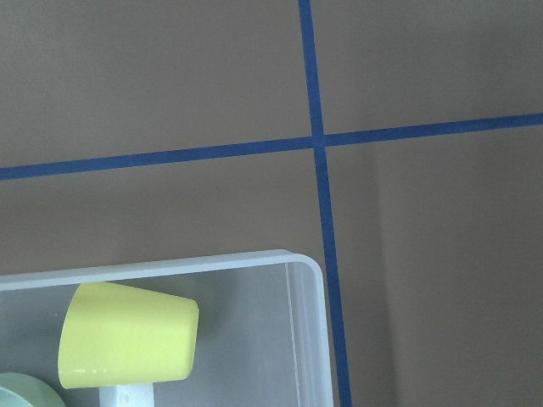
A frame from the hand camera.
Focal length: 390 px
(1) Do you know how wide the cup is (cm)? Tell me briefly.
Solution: The width across the cup works out to 8.8 centimetres.
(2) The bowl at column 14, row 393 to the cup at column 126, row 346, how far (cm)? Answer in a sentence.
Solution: Going straight from the bowl to the cup covers 11.6 centimetres.
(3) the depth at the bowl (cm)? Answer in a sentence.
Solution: In this image, the depth of the bowl is roughly 30.0 centimetres.
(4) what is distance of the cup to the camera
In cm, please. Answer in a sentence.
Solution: The distance from the camera to the cup is 26.5 centimetres.
